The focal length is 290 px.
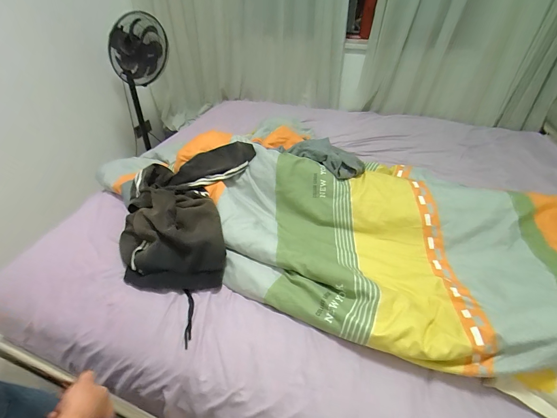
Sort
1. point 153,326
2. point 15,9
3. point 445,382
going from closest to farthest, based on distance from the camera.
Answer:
point 445,382, point 153,326, point 15,9

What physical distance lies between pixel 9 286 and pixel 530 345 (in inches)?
54.84

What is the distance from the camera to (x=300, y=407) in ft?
2.039

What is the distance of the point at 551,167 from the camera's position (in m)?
1.298

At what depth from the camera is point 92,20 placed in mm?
1425

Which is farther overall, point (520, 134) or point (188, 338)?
point (520, 134)

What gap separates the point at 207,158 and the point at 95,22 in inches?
41.12

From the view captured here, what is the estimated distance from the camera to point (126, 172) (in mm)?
1183

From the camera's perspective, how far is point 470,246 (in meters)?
0.887

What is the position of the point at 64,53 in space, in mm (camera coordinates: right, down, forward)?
(-1091, -795, 1476)

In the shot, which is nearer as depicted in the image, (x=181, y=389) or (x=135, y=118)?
(x=181, y=389)

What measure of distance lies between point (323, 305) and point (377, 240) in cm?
34.1

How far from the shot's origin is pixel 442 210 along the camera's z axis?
94.1cm

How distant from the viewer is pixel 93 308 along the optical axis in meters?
0.803

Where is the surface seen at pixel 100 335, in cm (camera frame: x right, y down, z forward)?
(-46.7, 33.1, 75.6)

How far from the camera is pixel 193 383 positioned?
0.662 meters

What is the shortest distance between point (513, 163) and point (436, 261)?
88.0 centimetres

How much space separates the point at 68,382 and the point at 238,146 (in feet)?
2.661

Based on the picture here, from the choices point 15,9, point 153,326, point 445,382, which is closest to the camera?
point 445,382

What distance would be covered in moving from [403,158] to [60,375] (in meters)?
1.476

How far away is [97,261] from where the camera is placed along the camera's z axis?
87.4 cm

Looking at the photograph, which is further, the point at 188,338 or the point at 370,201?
the point at 370,201

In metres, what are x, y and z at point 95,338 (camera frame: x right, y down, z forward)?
(-0.478, 0.339, 0.755)
